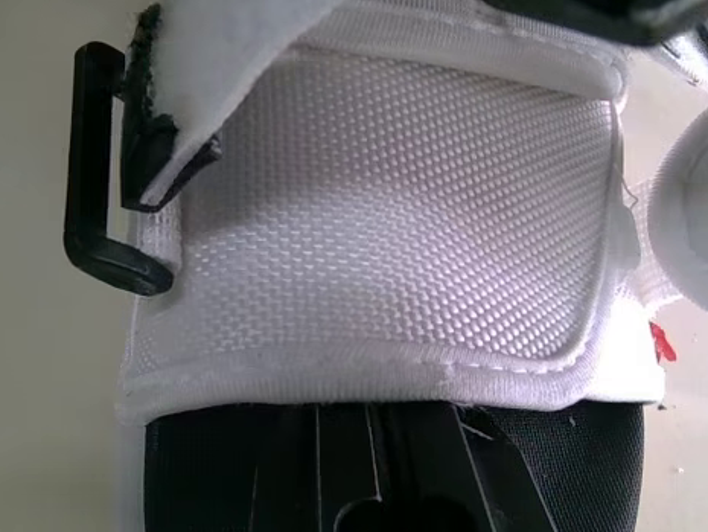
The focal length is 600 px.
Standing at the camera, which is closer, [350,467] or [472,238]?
[350,467]

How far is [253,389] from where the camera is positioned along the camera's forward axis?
0.07 m

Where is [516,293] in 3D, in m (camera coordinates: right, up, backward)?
(0.024, -0.004, -0.090)

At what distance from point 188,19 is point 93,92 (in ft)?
0.06

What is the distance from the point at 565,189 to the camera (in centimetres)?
10.5

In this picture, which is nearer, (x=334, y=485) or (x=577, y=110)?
(x=334, y=485)

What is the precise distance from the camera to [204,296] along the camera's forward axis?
0.267 ft

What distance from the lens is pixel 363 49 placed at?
9.4 cm

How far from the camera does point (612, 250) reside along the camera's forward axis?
107 millimetres

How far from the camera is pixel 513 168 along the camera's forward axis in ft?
0.33

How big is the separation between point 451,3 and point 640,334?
2.68 inches

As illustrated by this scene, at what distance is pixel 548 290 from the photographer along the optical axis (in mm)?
94

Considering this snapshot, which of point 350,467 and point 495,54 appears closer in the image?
point 350,467

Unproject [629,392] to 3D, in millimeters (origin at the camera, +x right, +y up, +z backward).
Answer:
(49, -22, -107)

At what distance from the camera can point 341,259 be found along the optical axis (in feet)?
0.27

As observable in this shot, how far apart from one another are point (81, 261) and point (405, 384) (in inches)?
1.75

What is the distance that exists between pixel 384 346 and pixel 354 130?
0.03 m

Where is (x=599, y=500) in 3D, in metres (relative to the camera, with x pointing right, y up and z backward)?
(0.044, -0.042, -0.105)

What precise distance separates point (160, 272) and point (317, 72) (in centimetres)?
3.8

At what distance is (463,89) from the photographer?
101 mm

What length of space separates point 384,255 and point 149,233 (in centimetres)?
3.3
